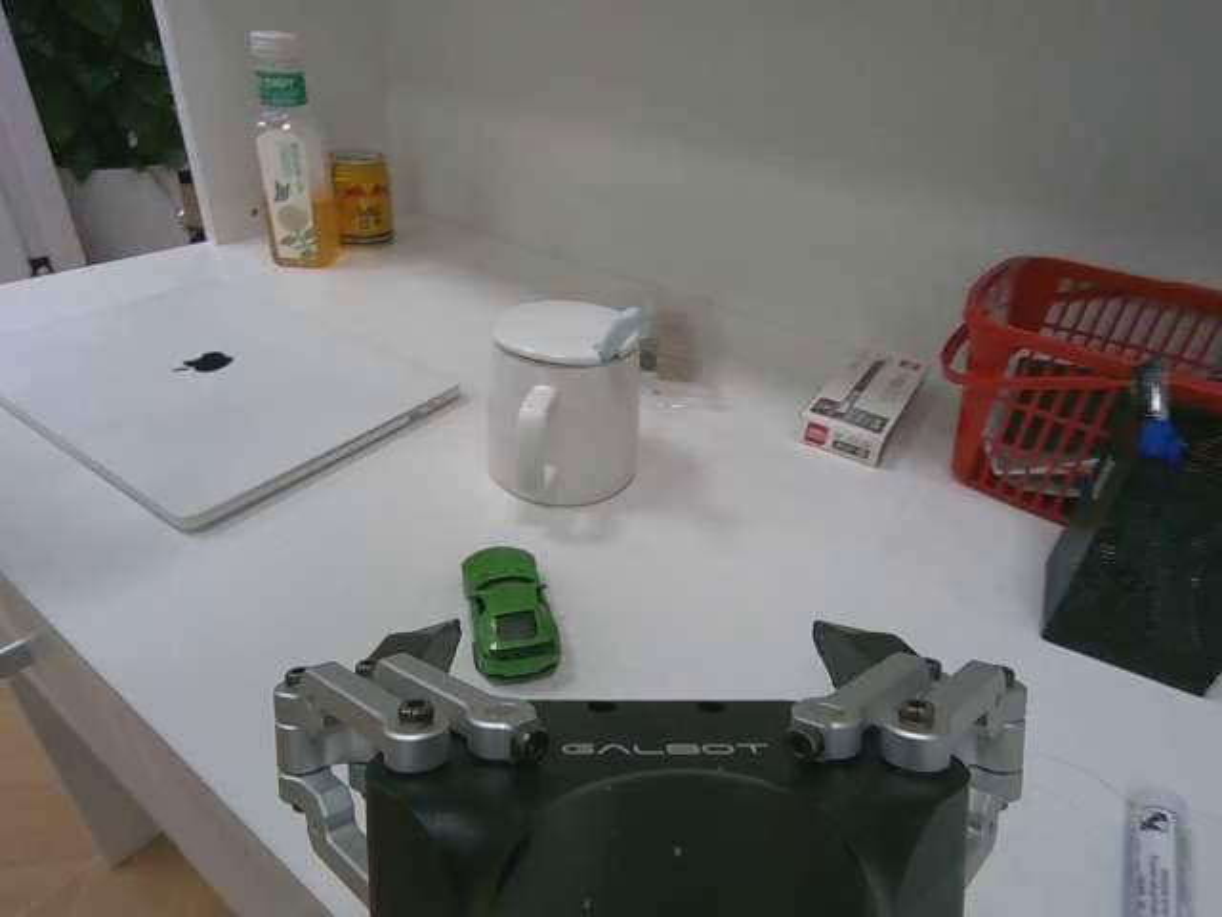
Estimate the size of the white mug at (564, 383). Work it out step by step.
Physical size ~ 12.2 cm
Edges: (564, 300), (564, 505)
Apparent size = 505 - 300 = 205 px
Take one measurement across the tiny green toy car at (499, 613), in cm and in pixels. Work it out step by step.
Physical size ~ 3.6 cm
Edges: (472, 617), (549, 606)
Apparent size = sqrt((549 - 472)**2 + (617 - 606)**2) = 78 px
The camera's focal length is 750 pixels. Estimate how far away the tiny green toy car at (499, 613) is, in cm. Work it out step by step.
Depth = focal length * physical size / apparent size = 750 * 3.6 / 78 = 34.6 cm
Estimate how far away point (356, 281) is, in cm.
71.4
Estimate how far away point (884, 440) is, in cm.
49.2
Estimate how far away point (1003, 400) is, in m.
0.43
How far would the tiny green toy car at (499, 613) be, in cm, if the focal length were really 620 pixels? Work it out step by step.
Depth = focal length * physical size / apparent size = 620 * 3.6 / 78 = 28.6 cm
